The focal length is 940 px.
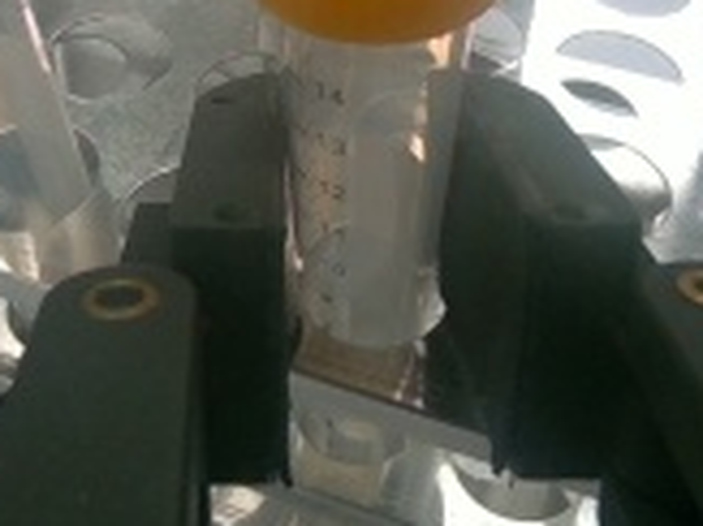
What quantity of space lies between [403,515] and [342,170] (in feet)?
0.18

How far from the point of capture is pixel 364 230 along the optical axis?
0.09 m

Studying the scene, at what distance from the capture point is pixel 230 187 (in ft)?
0.26

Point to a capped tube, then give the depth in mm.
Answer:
[373, 79], 72 mm

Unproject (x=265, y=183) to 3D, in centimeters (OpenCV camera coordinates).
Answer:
(-0.8, -0.7, 8.0)

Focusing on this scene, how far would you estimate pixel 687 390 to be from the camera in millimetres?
66

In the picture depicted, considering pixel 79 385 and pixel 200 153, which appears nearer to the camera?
pixel 79 385

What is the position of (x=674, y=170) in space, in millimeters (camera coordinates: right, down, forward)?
(41, -12, 123)

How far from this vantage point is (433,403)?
0.09 metres

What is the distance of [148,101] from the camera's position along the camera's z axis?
0.13 meters

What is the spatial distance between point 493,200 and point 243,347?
0.082ft

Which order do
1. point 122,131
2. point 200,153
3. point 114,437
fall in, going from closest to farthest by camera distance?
point 114,437 → point 200,153 → point 122,131

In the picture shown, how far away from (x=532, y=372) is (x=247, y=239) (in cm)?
2.7

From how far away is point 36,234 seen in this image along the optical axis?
112mm

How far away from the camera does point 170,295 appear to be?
0.237 feet

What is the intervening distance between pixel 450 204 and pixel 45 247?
50 mm

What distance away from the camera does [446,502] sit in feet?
0.40

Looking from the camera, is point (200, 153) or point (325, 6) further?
point (200, 153)
